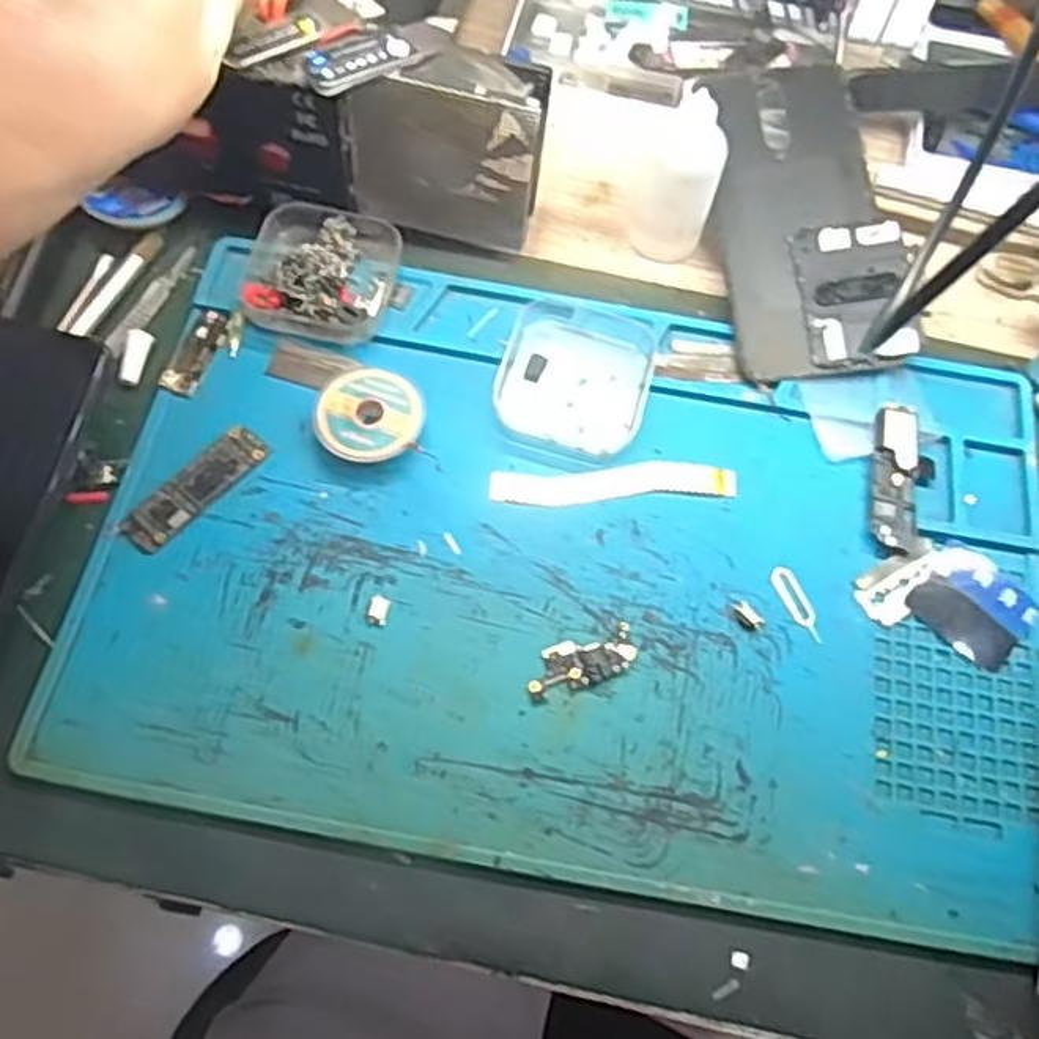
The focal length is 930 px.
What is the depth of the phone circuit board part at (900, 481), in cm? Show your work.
Edge pixels: (889, 405), (899, 555)
True span ≈ 6.5 cm
Span in pixels = √((899 − 889)² + (555 − 405)²) = 150 px
Distance from the camera = focal length × true span ÷ span in pixels = 930 × 6.5 ÷ 150 = 40.3 cm
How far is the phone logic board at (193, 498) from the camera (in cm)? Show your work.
Edge pixels: (130, 542), (256, 435)
True span ≈ 6.7 cm
Span in pixels = √((256 − 130)² + (542 − 435)²) = 165 px
Distance from the camera = focal length × true span ÷ span in pixels = 930 × 6.7 ÷ 165 = 37.8 cm
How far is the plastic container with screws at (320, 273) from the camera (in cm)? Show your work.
Edge pixels: (249, 257), (393, 290)
True span ≈ 6.7 cm
Span in pixels = √((393 − 249)² + (290 − 257)²) = 148 px
Distance from the camera = focal length × true span ÷ span in pixels = 930 × 6.7 ÷ 148 = 42.1 cm
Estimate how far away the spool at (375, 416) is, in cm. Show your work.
Edge pixels: (313, 415), (425, 415)
True span ≈ 4.7 cm
Span in pixels = 425 − 313 = 112 px
Distance from the camera = focal length × true span ÷ span in pixels = 930 × 4.7 ÷ 112 = 39.0 cm
